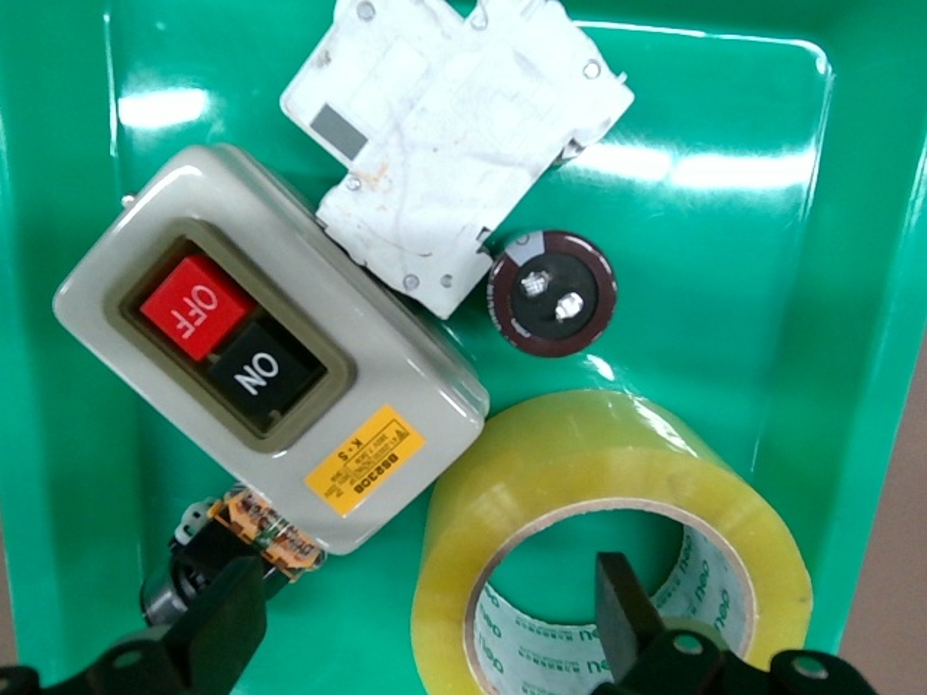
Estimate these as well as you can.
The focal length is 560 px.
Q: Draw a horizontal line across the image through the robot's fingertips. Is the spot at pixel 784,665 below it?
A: Yes
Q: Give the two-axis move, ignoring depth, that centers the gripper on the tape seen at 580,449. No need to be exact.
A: Right 4 centimeters, up 4 centimeters
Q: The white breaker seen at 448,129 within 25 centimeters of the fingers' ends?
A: Yes
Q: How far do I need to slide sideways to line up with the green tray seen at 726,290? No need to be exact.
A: Right 9 centimeters
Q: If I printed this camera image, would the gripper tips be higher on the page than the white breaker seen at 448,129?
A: No
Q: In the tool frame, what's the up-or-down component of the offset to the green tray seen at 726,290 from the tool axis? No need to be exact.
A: Up 8 centimeters
